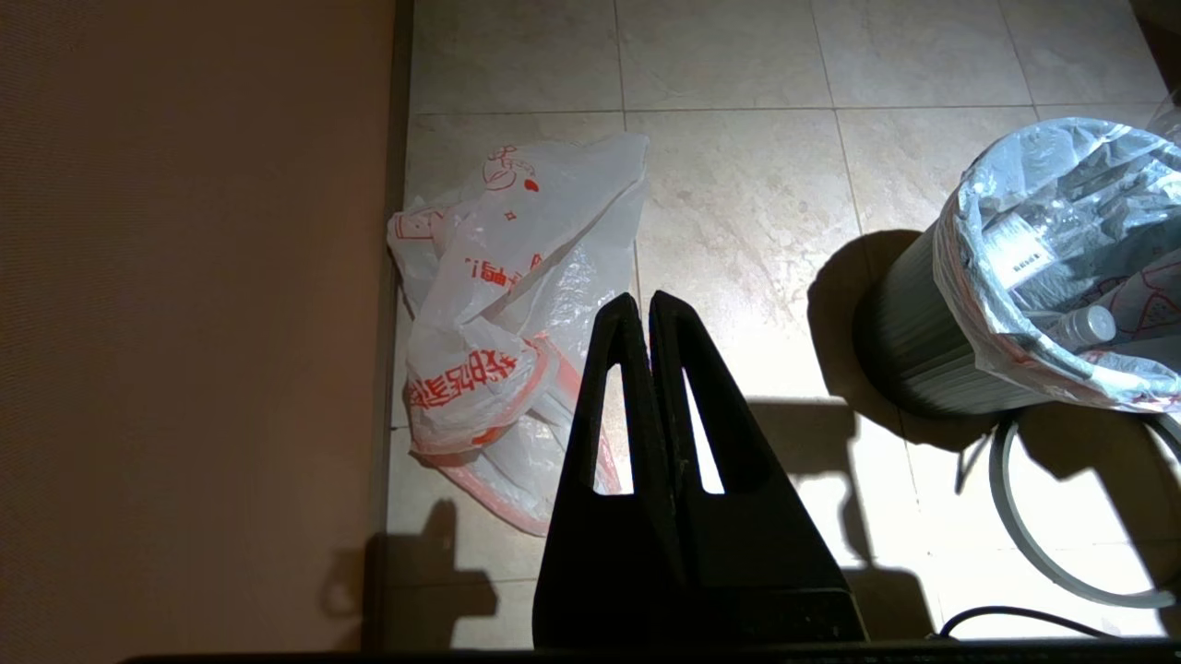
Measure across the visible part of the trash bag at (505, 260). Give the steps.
Real size ≈ 38.9 cm
Opposite edges: (437, 467), (545, 143)
Size in the image = √((545 − 437)² + (467 − 143)²) = 342 px
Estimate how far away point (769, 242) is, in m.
0.881
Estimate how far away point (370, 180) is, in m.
0.719
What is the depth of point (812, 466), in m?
0.759
